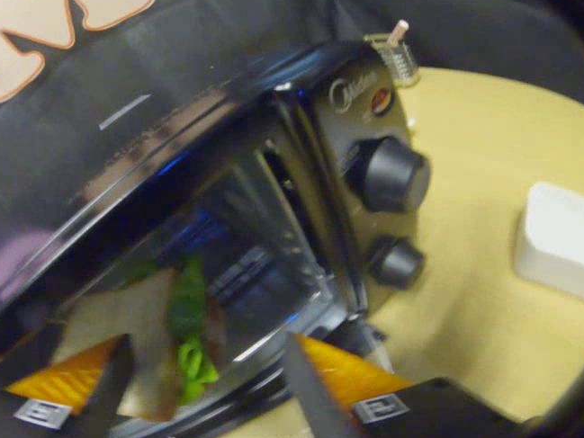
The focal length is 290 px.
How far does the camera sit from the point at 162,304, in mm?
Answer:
around 136 mm
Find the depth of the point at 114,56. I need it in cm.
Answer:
around 36.6 cm
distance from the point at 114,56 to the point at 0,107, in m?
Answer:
around 0.231 m
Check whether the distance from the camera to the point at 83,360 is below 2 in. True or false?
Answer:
false
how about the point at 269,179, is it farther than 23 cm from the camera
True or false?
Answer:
false
